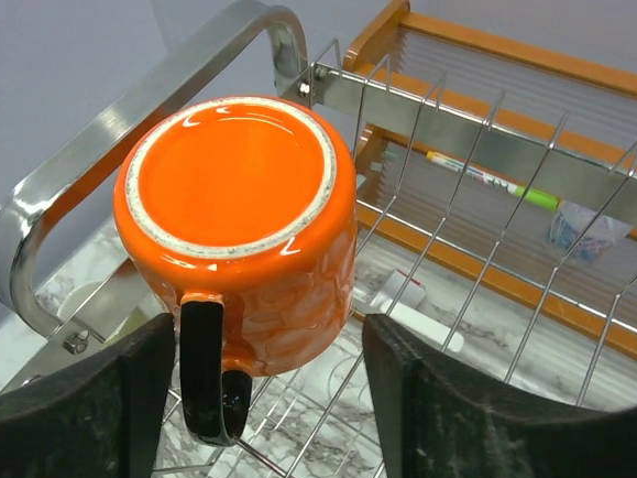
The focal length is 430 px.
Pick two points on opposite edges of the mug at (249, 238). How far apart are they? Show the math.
Actual size ≈ 11.1 cm
Endpoints: (202, 103), (295, 368)
Apparent size = sqrt((295 - 202)^2 + (368 - 103)^2) = 281 px
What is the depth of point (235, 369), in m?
0.17
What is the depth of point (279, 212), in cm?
13.3
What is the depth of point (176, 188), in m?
0.14
